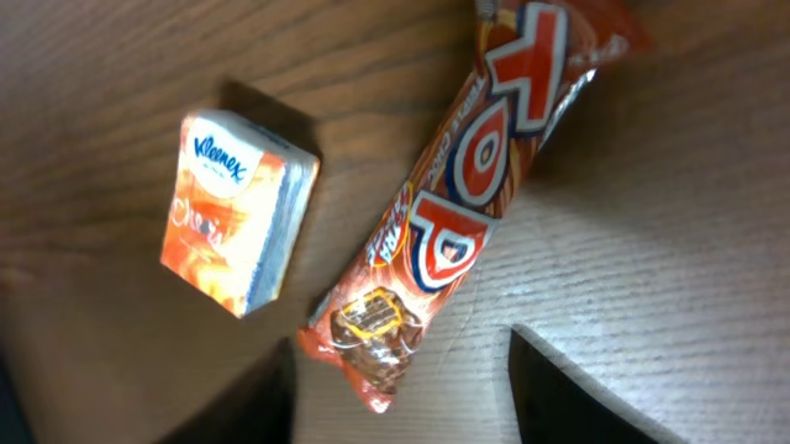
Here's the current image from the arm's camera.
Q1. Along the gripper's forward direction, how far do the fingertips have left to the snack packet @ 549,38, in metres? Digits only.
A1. 0.044

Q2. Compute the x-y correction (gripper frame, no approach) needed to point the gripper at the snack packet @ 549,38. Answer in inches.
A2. right 1.6; up 2.8

